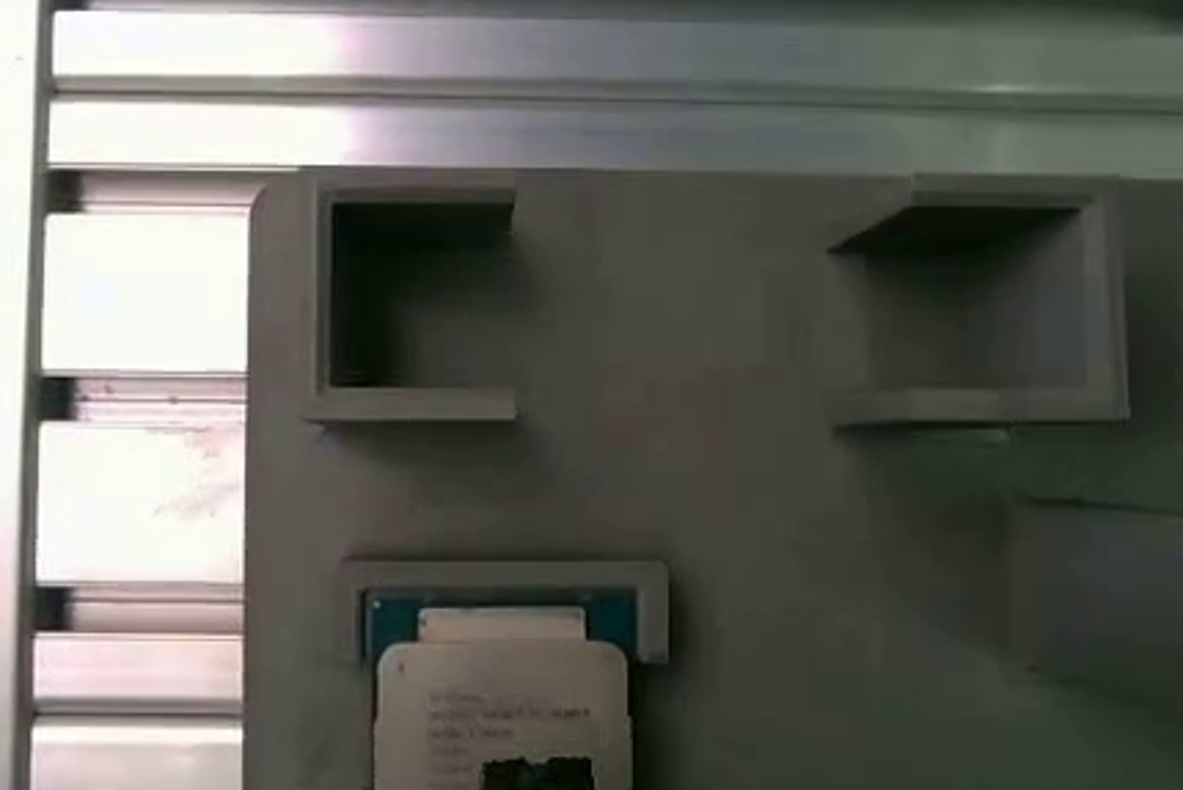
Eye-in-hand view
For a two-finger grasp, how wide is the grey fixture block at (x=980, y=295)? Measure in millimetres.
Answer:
Approximately 48mm
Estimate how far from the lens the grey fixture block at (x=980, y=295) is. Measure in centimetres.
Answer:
Approximately 19.5cm
